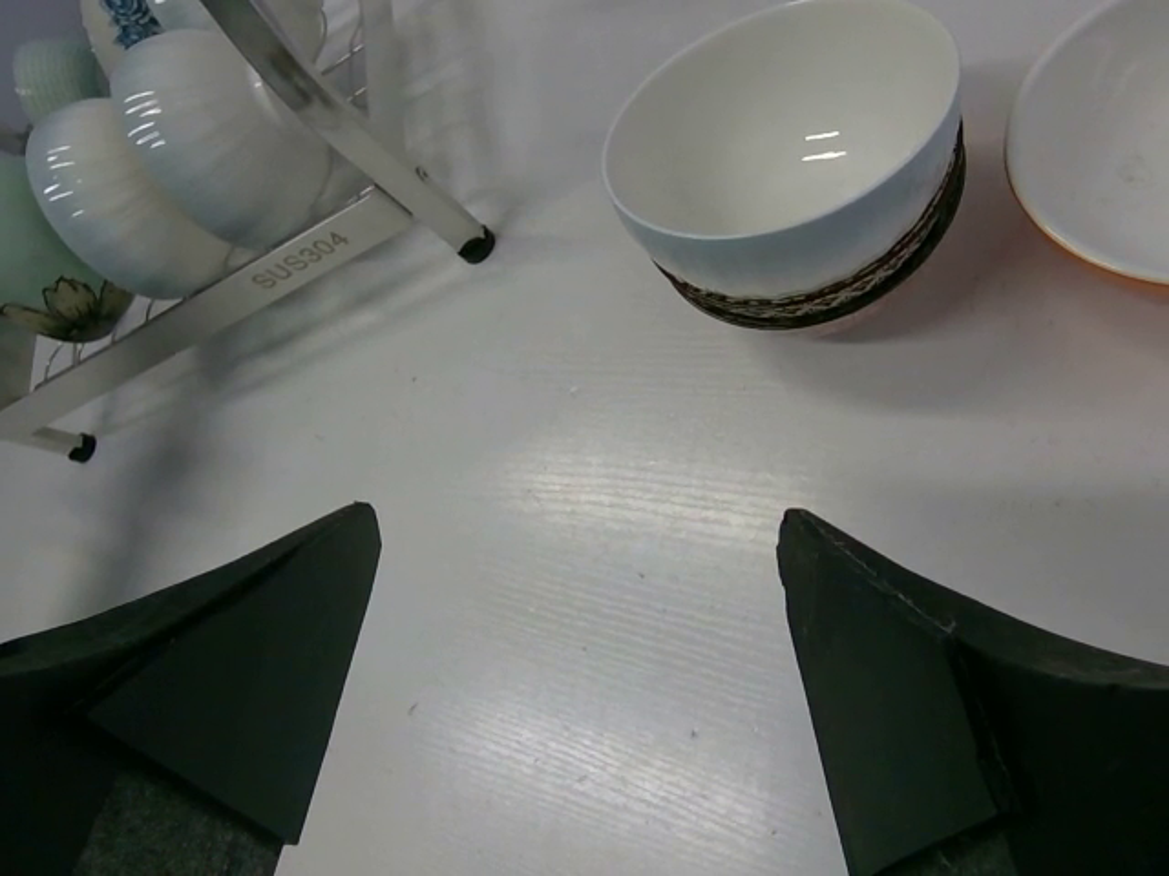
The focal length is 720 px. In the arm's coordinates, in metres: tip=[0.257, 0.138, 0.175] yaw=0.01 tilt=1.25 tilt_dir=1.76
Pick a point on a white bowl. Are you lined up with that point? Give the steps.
White bowl: at (1089, 119)
Where the gripper would land, going straight down: (784, 600)
Offset right in the picture ≈ 0.132 m
Offset up in the picture ≈ 0.163 m
Picture right, in the arm's axes = (cos(yaw), sin(yaw)) = (cos(0.01), sin(0.01)) = (1.000, 0.010)
Picture up, in the arm's axes = (-sin(yaw), cos(yaw)) = (-0.010, 1.000)
Move = offset right × picture right + offset up × picture up = 0.132 × (1.000, 0.010) + 0.163 × (-0.010, 1.000) = (0.130, 0.164) m
Goal = tip + move = (0.257, 0.138) + (0.130, 0.164) = (0.387, 0.302) m
Distance to move = √(0.130² + 0.164²) = 0.209 m
Lined up (within 0.02 m)? 0.209 ≥ 0.02, so no
